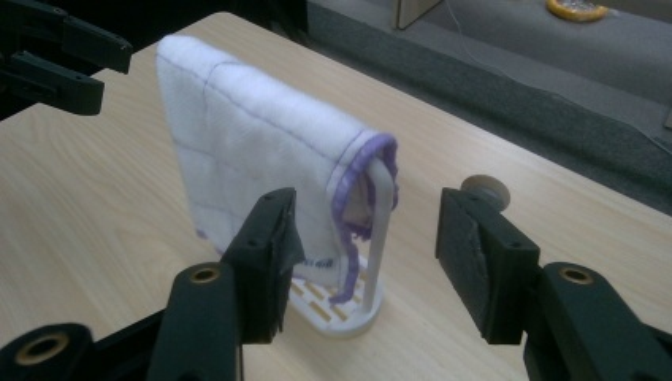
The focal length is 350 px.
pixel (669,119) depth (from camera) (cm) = 120.4
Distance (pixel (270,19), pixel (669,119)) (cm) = 158.8
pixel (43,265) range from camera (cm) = 32.9
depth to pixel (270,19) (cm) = 153.5
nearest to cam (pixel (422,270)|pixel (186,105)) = pixel (186,105)
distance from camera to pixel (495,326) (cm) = 7.4
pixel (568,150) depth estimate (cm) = 116.9
